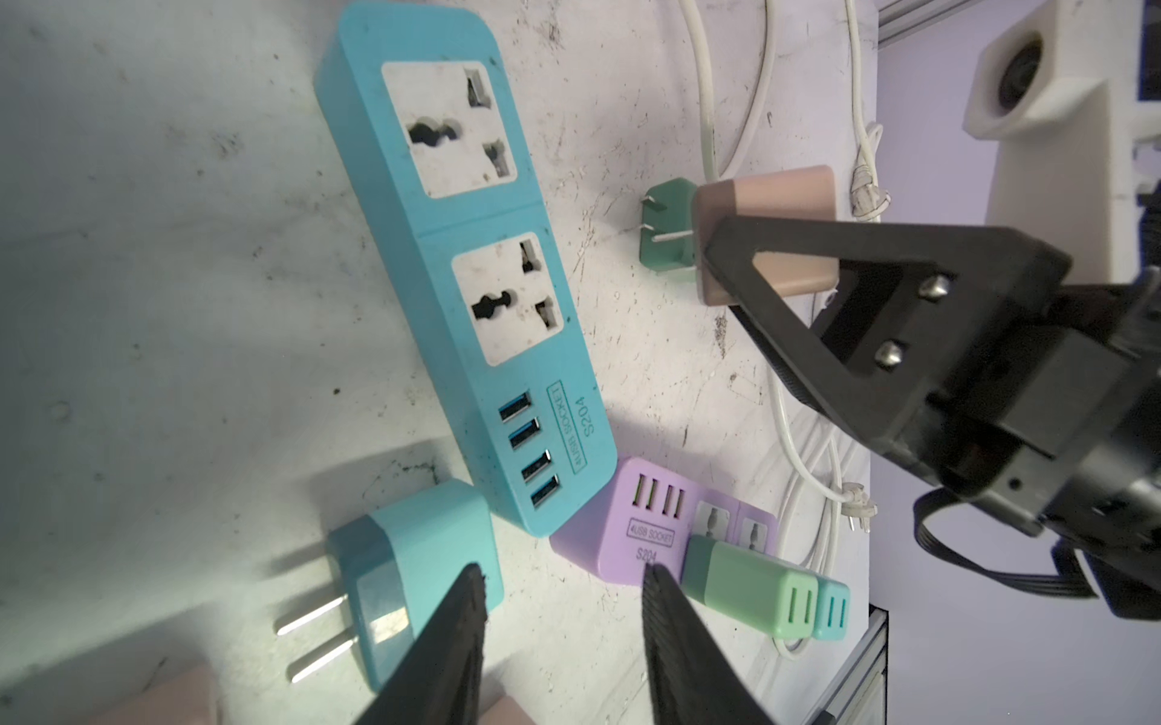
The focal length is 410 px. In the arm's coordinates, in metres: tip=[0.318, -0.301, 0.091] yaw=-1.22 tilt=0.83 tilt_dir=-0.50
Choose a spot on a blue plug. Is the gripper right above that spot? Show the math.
Blue plug: at (422, 565)
Spot straight below the gripper: (470, 532)
Error right in the image ~ -0.015 m
Error up in the image ~ -0.005 m
Image right, in the arm's axes = (cos(yaw), sin(yaw)) = (cos(-1.22), sin(-1.22)) = (0.344, -0.939)
Image up, in the arm's axes = (-sin(yaw), cos(yaw)) = (0.939, 0.344)
Move = error right * image right + error up * image up = -0.015 * (0.344, -0.939) + (-0.005) * (0.939, 0.344) = (-0.010, 0.012) m
Target = tip + move = (0.318, -0.301) + (-0.010, 0.012) = (0.308, -0.289) m
Length of the move = sqrt((-0.010)**2 + 0.012**2) = 0.016 m
Lined up (within 0.02 m)? 0.016 < 0.02, so yes
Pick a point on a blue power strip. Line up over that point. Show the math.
Blue power strip: at (466, 270)
Spot straight below the gripper: (470, 532)
Error right in the image ~ -0.006 m
Error up in the image ~ 0.077 m
Image right, in the arm's axes = (cos(yaw), sin(yaw)) = (cos(-1.22), sin(-1.22)) = (0.344, -0.939)
Image up, in the arm's axes = (-sin(yaw), cos(yaw)) = (0.939, 0.344)
Move = error right * image right + error up * image up = -0.006 * (0.344, -0.939) + 0.077 * (0.939, 0.344) = (0.070, 0.032) m
Target = tip + move = (0.318, -0.301) + (0.070, 0.032) = (0.388, -0.269) m
Length of the move = sqrt(0.070**2 + 0.032**2) = 0.077 m
Lined up to begin with (within 0.02 m)? 0.077 >= 0.02, so no
